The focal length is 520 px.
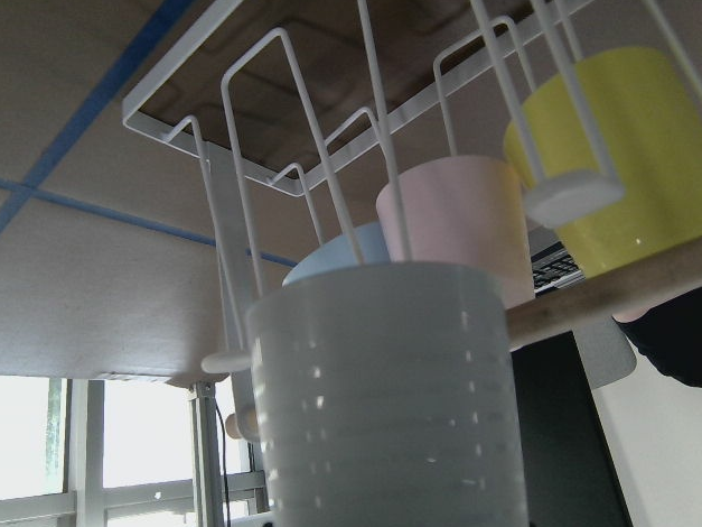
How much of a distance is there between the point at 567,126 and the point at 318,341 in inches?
5.80

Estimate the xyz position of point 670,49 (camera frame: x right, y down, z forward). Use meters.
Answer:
(0.199, -0.133, 0.319)

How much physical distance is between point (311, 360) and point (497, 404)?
0.139 feet

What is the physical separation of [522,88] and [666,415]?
7.295 ft

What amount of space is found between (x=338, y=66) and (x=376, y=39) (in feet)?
0.08

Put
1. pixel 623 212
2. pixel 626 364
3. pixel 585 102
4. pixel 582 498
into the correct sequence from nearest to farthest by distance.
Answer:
pixel 585 102
pixel 623 212
pixel 582 498
pixel 626 364

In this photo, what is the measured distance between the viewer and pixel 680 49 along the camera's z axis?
170 mm

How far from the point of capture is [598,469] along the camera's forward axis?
516 millimetres

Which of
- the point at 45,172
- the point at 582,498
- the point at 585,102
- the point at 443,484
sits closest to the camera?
the point at 443,484

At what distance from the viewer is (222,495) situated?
754 mm

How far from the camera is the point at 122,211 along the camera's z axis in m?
0.37

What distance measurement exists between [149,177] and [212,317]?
0.27 meters

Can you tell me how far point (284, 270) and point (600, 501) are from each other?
385 millimetres

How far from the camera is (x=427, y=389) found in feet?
0.34

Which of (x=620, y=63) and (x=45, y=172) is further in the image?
(x=45, y=172)

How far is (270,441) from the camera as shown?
0.381 ft

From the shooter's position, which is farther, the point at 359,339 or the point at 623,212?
the point at 623,212

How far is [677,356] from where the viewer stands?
1090mm

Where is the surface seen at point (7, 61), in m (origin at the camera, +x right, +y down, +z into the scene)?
(-0.163, -0.096, 0.244)

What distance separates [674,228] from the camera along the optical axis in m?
0.18

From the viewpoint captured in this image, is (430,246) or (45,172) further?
(45,172)

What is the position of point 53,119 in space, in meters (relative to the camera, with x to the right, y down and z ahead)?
(-0.162, -0.078, 0.282)

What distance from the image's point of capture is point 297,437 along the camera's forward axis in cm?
10.9
